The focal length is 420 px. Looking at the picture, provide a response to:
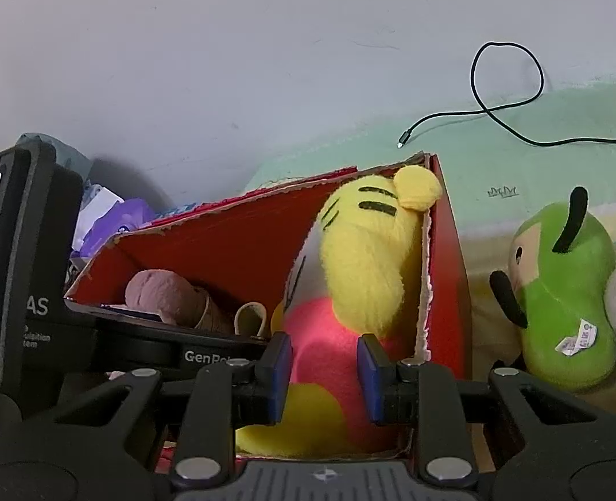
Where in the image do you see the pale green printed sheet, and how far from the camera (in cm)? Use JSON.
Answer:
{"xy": [530, 155], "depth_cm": 42.9}

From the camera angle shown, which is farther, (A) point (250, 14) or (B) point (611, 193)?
(A) point (250, 14)

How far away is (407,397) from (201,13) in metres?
0.686

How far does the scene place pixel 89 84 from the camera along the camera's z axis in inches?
29.58

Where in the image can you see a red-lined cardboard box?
(446, 293)

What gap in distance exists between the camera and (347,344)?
0.485 ft

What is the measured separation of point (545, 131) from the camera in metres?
0.454

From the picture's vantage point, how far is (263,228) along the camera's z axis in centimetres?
32.0

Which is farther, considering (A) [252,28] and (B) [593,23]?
(A) [252,28]

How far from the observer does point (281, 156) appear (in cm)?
72.9

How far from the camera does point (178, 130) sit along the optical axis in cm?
76.7

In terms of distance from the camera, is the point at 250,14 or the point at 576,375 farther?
the point at 250,14

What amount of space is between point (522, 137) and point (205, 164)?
0.573 m

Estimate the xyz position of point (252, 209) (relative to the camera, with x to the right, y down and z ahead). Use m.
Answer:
(-0.041, -0.030, 0.313)

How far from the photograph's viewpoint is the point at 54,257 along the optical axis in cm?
13.2

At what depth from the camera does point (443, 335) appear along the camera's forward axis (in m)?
0.168

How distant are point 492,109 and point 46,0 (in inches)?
33.80

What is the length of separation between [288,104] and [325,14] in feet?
0.545

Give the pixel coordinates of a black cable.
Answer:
(507, 97)

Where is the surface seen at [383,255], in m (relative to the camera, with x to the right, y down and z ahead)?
(0.031, 0.002, 0.176)
